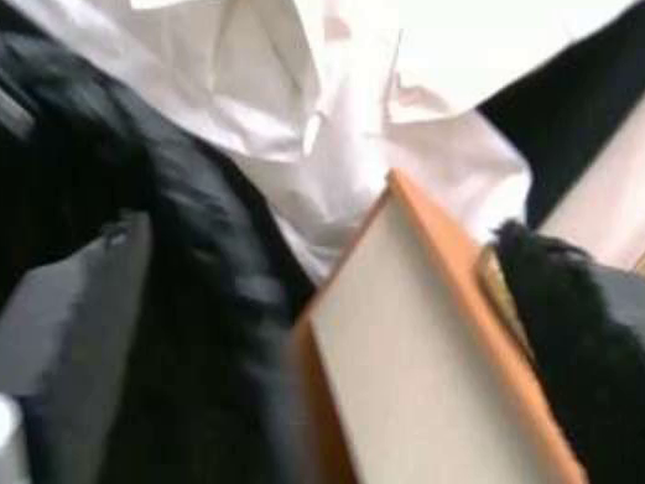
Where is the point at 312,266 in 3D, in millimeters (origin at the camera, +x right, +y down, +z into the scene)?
(-14, 24, 766)

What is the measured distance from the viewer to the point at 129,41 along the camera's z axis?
556 millimetres

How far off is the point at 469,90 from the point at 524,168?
15.3cm

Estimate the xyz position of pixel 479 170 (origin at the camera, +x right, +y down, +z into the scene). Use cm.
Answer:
(21.5, -7.4, 84.8)

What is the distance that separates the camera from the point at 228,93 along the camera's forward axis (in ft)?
1.95

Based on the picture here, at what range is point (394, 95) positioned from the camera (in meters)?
0.76

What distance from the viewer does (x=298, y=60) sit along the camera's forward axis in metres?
0.57

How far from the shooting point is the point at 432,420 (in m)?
0.51

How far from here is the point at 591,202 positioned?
843 mm

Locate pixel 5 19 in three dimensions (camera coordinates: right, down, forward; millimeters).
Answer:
(-294, -155, 538)

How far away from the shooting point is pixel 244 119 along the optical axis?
0.60 meters

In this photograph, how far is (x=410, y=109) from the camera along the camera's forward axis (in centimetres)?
76.2

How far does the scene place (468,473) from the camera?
0.47m

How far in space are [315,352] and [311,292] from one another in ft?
0.40
